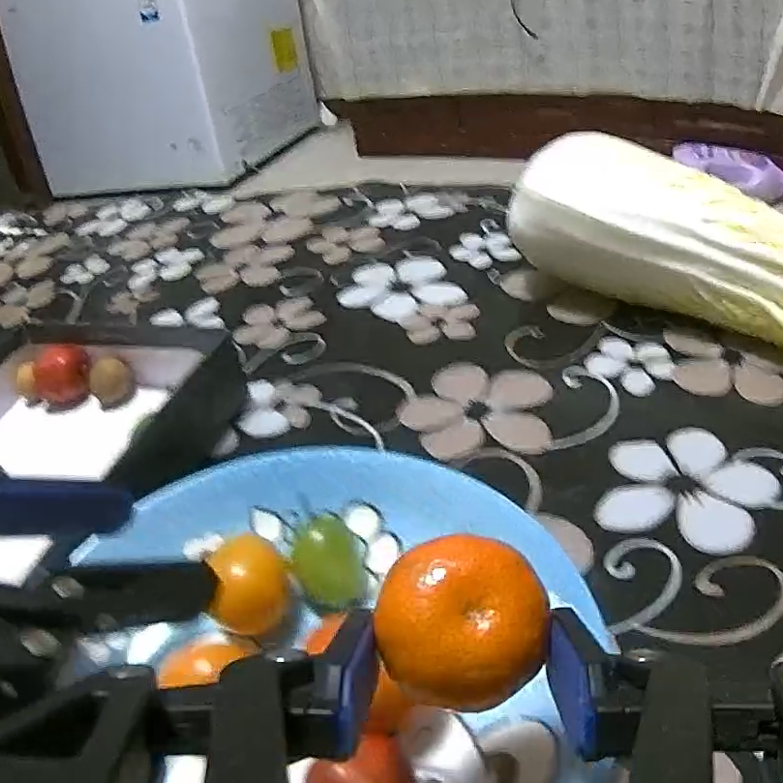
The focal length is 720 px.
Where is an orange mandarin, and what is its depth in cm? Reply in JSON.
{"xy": [462, 622], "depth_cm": 12.8}
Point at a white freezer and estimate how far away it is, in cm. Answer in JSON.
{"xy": [155, 40], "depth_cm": 155.5}
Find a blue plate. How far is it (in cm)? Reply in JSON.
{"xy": [213, 490], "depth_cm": 26.6}
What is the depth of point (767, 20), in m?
1.256
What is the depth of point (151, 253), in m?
0.521
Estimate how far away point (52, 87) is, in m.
1.749
